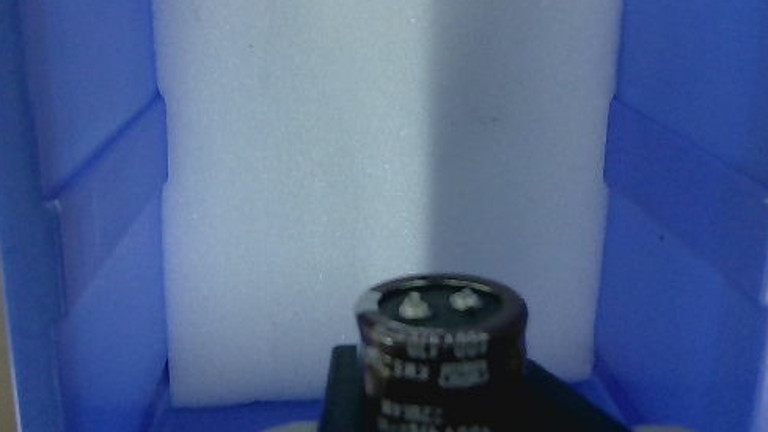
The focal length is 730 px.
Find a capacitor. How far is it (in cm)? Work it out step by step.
Location: (440, 335)
Edge pixels: (365, 385), (522, 385)
Span in the image = 522 − 365 = 157 px
Actual span ≈ 2.8 cm
Distance from the camera = focal length × actual span ÷ span in the image = 730 × 2.8 ÷ 157 = 13.0 cm
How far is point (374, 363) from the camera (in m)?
0.13
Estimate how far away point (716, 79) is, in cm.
22.8
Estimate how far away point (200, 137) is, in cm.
29.2
